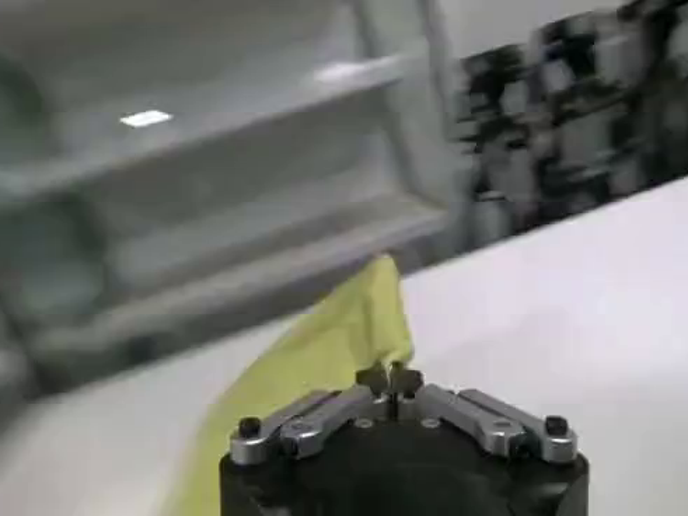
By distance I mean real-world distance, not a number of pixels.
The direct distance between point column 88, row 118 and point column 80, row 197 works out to 0.21 m.
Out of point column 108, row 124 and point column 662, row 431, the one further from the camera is point column 108, row 124.
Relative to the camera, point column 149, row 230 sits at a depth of 1.36 m.
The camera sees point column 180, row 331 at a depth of 1.41 m.
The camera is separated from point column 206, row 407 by 0.49 m.
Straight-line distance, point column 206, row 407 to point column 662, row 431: 0.41 m.
